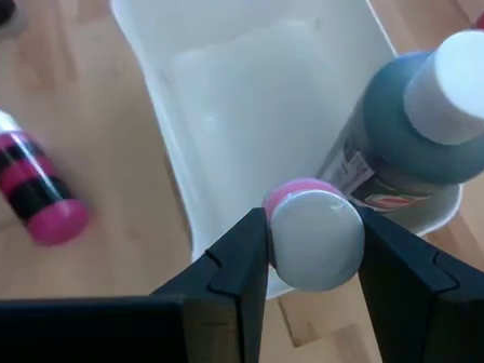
The pink bottle width? -> The true width of the pink bottle is 2.5 centimeters.
Camera-to-pink bottle range? -> From the viewpoint of this photo, the pink bottle is 9.3 centimeters away.
